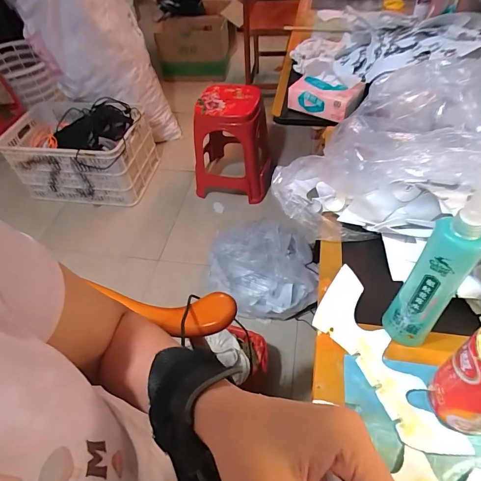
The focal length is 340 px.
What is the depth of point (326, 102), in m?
0.71
